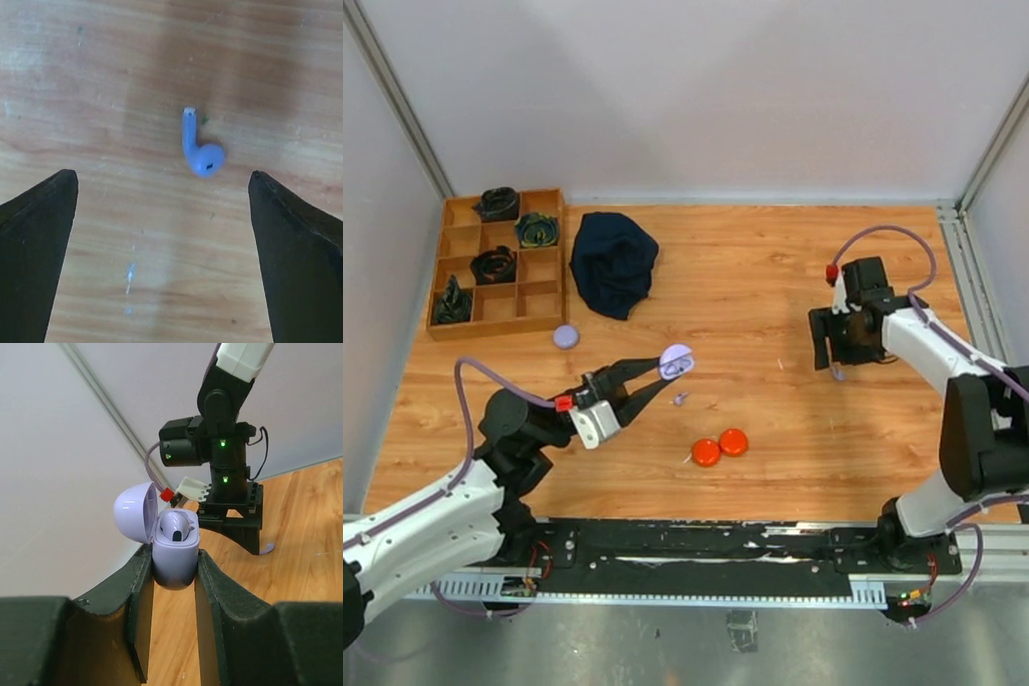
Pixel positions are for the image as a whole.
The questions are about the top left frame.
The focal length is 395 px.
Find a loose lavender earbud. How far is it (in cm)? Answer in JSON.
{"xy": [200, 148], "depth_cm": 18.3}
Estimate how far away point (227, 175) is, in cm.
19.3
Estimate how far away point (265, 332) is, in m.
0.24
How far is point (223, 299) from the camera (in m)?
0.23
